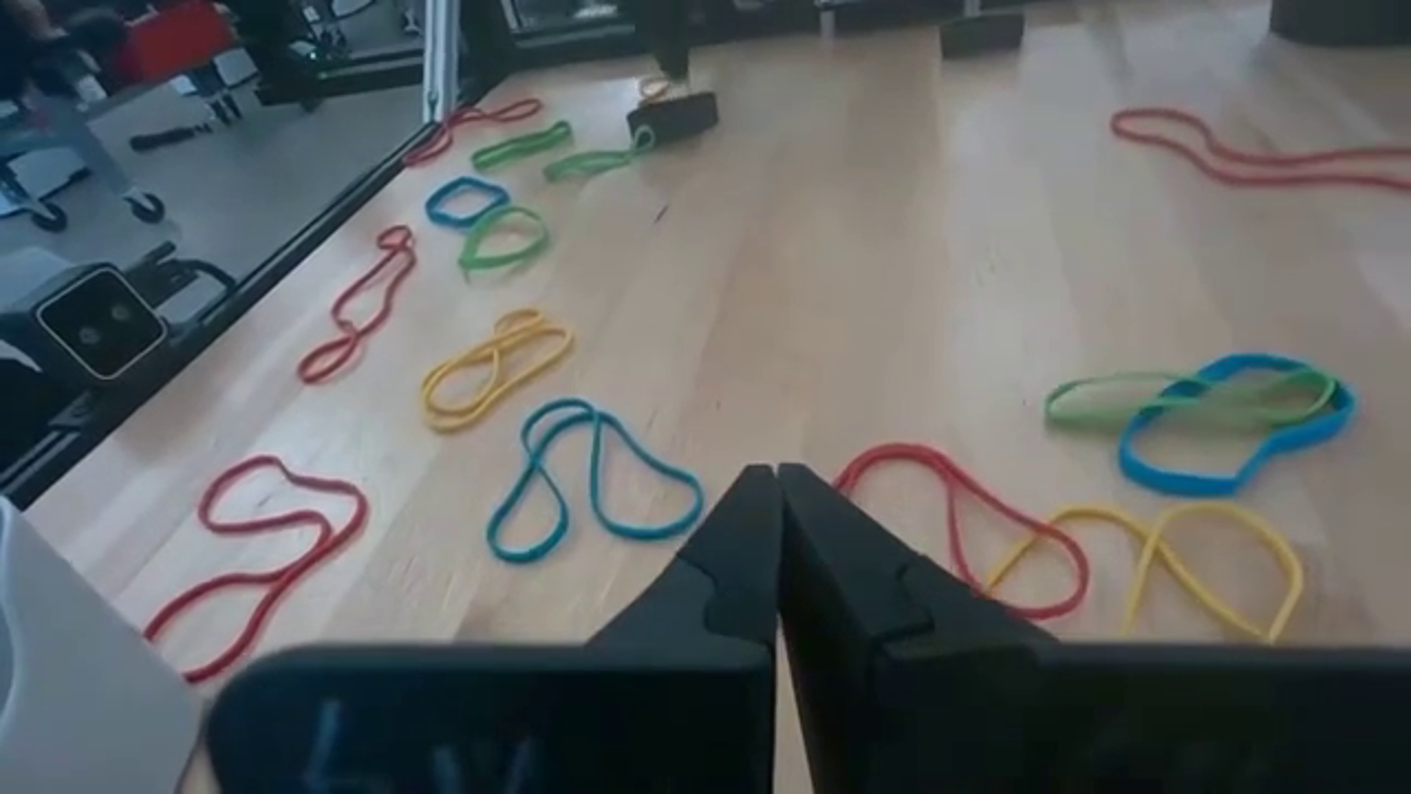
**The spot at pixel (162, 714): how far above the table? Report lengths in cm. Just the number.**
1.8

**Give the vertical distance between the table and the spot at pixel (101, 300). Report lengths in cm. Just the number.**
4.3

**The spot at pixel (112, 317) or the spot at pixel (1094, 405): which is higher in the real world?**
spot at pixel (112, 317)

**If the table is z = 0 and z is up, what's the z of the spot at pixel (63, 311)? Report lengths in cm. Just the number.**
4.9

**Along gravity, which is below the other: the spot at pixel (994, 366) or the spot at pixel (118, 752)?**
spot at pixel (994, 366)

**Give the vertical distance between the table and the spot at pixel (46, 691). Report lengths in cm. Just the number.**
5.4

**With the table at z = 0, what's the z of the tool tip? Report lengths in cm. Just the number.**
9.2

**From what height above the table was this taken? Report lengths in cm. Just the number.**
17.9

